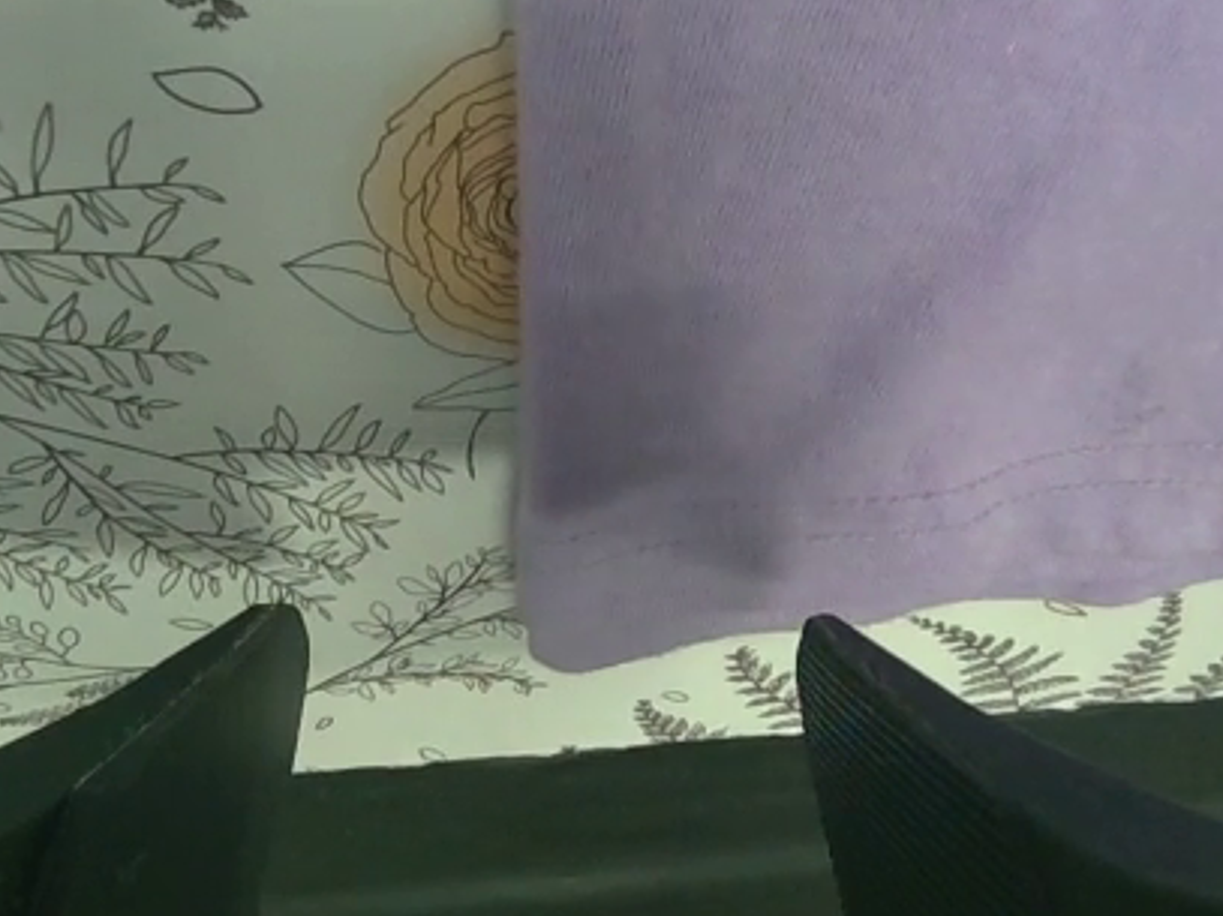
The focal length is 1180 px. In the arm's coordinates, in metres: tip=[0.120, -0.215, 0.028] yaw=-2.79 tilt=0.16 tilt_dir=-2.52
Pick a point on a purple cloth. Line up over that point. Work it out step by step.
Purple cloth: at (1032, 133)
Going straight down, the gripper lands at: (524, 543)
Offset right in the picture: about 0.053 m
Offset up in the picture: about 0.058 m
Picture right, in the arm's axes = (cos(yaw), sin(yaw)) = (cos(-2.79), sin(-2.79)) = (-0.939, -0.344)
Picture up, in the arm's axes = (-sin(yaw), cos(yaw)) = (0.344, -0.939)
Move = offset right * picture right + offset up * picture up = 0.053 * (-0.939, -0.344) + 0.058 * (0.344, -0.939) = (-0.030, -0.073) m
Target = tip + move = (0.120, -0.215) + (-0.030, -0.073) = (0.090, -0.288) m
Length of the move = sqrt((-0.030)^2 + (-0.073)^2) = 0.079 m
Lined up before the move (within 0.02 m)? 0.079 >= 0.02, so no
